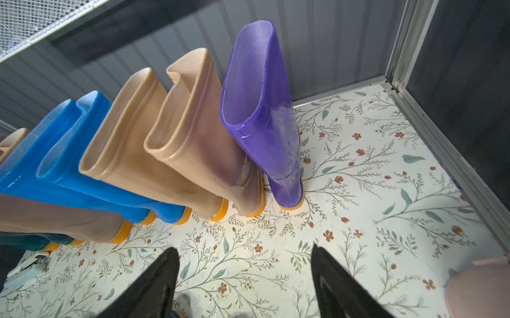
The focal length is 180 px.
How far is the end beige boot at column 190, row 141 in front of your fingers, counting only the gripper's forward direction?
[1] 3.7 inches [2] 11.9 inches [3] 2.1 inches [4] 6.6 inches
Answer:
[1]
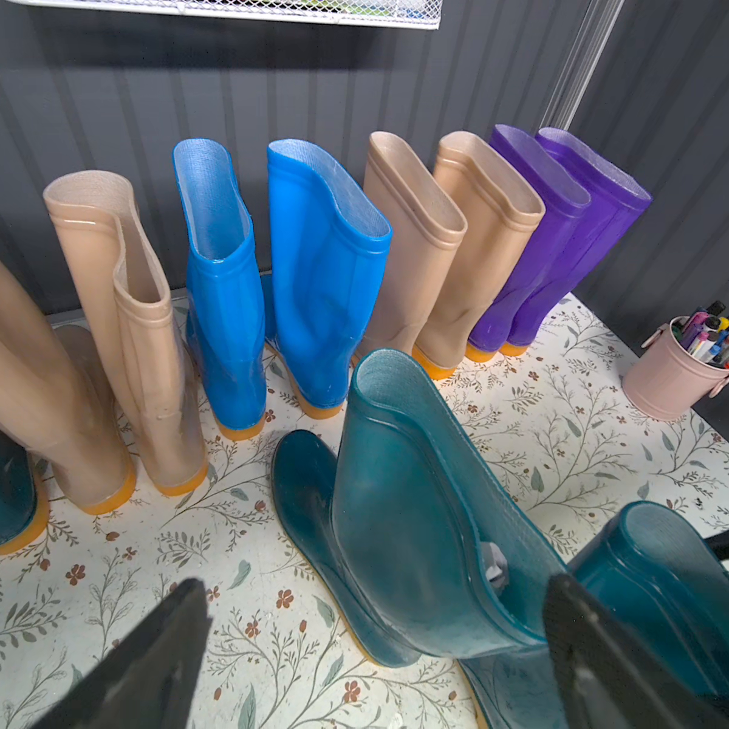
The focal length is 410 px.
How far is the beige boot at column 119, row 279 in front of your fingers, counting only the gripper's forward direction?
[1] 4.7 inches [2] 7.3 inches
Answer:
[2]
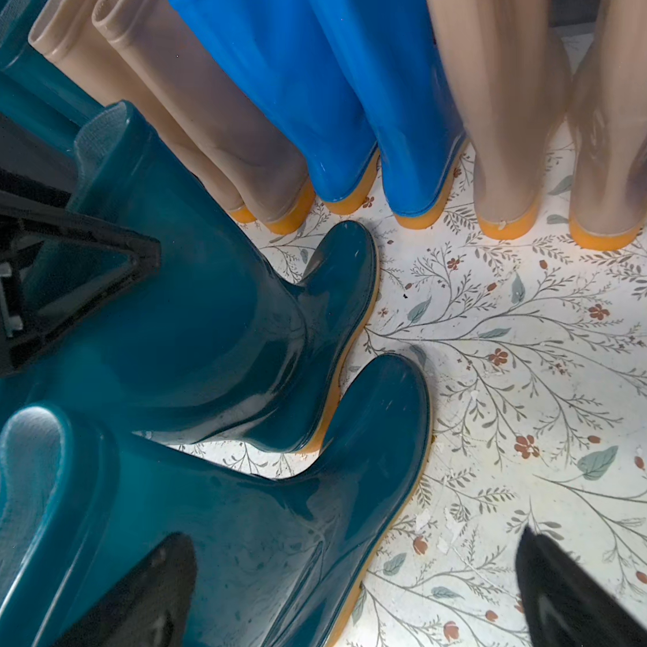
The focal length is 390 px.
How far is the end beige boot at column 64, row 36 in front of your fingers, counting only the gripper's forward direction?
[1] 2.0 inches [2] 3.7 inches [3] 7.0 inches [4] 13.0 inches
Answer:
[4]
